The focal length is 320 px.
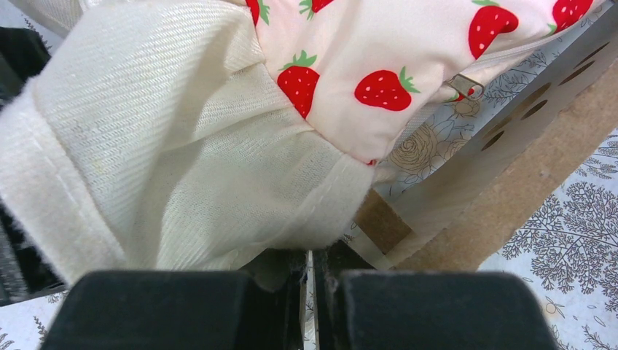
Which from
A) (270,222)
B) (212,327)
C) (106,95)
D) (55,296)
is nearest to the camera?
(212,327)

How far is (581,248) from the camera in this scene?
222mm

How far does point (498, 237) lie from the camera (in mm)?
77

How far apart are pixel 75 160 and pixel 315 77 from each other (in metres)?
0.068

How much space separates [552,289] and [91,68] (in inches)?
11.05

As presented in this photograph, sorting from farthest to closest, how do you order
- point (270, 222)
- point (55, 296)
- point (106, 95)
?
point (55, 296) > point (270, 222) > point (106, 95)

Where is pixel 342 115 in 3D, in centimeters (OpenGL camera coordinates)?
(0.9, 1.9, -9.7)

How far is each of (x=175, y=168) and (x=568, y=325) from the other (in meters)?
0.267

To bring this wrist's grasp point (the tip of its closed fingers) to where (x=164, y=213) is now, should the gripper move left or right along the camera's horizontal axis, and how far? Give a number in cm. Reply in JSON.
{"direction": "left", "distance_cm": 4.0}

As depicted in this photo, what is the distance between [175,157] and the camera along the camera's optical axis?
8.5 centimetres

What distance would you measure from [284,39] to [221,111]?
0.032 metres

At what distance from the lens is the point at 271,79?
0.097m

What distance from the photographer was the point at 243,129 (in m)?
0.093

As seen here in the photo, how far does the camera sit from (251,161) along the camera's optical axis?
93 millimetres

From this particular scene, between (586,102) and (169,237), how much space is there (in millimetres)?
120

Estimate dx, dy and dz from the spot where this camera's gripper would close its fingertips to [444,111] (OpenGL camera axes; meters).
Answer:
(0.103, 0.070, -0.092)

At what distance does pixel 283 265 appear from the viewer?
83mm

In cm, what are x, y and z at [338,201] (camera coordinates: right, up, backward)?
(0.8, -0.7, -9.0)

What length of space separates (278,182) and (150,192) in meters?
0.035

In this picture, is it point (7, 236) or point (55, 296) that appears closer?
point (7, 236)

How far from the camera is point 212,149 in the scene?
0.090 metres

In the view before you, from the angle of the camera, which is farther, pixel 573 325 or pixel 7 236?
pixel 573 325

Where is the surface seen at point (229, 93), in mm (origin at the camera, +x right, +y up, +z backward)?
(-23, 24, -89)

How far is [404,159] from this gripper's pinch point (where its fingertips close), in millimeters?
114

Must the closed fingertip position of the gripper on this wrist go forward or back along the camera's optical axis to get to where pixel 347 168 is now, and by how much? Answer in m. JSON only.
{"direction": "back", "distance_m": 0.059}

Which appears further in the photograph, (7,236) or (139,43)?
(7,236)

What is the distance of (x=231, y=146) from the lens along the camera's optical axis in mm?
92
